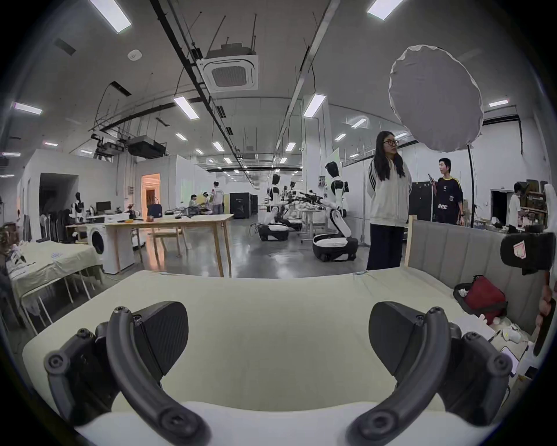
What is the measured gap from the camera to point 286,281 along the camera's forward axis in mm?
918

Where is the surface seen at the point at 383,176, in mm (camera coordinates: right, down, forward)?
(920, -408, 1219)

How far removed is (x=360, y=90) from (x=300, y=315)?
21.906ft

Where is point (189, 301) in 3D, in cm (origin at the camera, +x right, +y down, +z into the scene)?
(-42.3, 37.0, 65.4)

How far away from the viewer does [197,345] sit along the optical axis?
1.307 feet

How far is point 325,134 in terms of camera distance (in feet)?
17.986

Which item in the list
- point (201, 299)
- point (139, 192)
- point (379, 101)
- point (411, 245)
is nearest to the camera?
point (201, 299)

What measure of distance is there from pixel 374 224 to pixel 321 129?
18.051 feet

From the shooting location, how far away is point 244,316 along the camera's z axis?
58.8cm

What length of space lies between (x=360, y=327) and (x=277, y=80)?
6008 mm

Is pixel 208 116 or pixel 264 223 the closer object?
pixel 264 223

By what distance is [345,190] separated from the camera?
92.83 inches

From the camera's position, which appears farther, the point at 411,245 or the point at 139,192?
the point at 139,192

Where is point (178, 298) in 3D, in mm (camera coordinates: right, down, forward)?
(-489, 369, 658)

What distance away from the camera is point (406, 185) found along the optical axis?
1184 mm

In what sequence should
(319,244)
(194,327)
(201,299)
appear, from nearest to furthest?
(194,327) → (201,299) → (319,244)

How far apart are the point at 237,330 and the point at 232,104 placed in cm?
730.1

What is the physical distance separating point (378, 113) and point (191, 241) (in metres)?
8.510

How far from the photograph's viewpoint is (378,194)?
1.282 m

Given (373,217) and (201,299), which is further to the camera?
(373,217)

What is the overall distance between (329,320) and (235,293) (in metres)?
0.470

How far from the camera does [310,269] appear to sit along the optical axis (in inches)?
86.67

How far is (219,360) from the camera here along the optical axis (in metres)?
0.353
